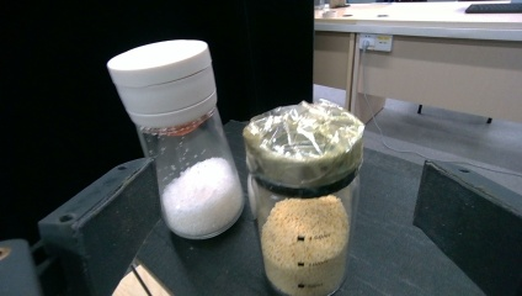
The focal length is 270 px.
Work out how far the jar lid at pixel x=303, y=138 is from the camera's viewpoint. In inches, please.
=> about 4.5 inches
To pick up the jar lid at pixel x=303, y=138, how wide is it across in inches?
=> about 2.0 inches
